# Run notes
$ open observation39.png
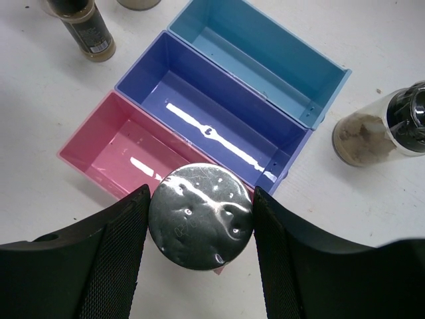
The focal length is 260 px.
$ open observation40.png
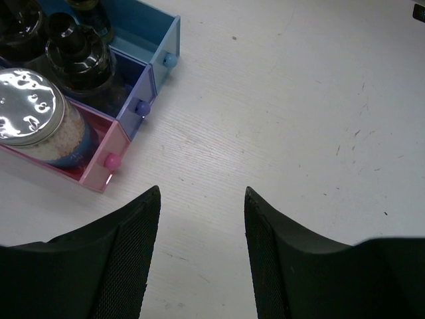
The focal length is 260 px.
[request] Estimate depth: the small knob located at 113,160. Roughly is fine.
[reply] About 295 millimeters
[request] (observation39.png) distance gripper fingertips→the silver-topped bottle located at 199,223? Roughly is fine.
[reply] About 24 millimeters
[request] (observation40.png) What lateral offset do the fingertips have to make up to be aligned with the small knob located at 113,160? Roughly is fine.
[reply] 108 millimeters to the left
